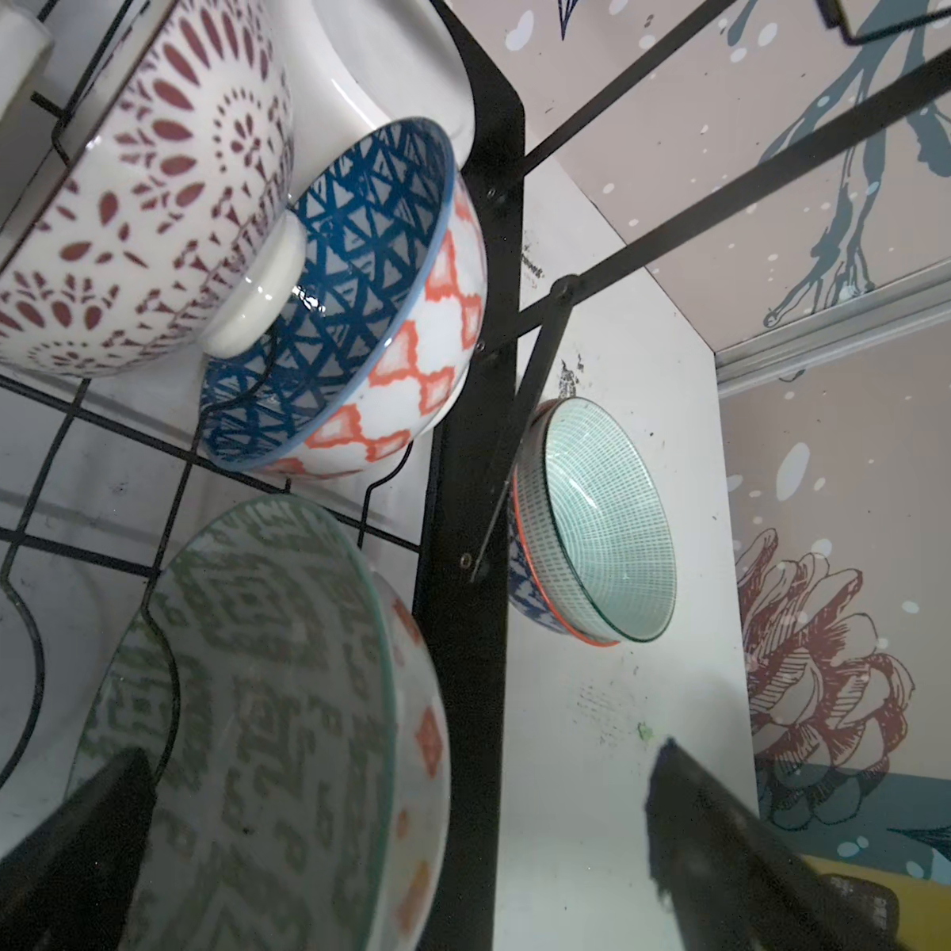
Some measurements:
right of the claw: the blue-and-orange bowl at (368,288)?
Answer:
no
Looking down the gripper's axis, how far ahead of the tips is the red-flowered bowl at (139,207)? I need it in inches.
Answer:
approximately 2.0 inches
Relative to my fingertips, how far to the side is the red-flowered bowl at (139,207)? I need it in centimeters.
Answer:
4.9 centimeters left
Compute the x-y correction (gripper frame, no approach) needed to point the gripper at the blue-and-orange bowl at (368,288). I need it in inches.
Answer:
0.4 inches left and 2.0 inches up
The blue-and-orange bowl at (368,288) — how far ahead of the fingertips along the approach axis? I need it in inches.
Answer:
approximately 6.3 inches
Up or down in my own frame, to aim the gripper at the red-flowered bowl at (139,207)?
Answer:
up
